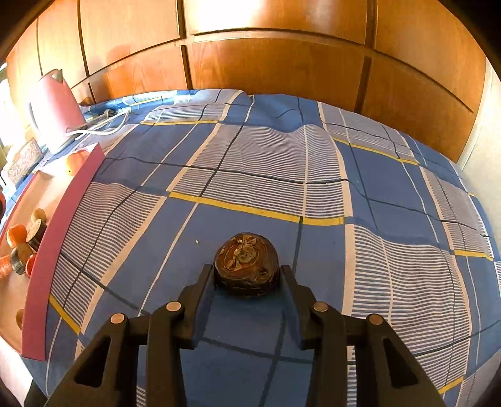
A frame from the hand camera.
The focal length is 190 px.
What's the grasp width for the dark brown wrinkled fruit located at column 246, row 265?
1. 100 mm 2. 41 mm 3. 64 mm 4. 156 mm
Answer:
2
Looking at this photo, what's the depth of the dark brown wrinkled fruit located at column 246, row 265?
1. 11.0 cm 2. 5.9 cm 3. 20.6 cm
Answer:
1
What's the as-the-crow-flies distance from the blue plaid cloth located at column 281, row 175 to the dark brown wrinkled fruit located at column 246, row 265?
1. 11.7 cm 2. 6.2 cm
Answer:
1
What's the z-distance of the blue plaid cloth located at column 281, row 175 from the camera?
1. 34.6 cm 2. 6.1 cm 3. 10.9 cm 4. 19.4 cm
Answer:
4
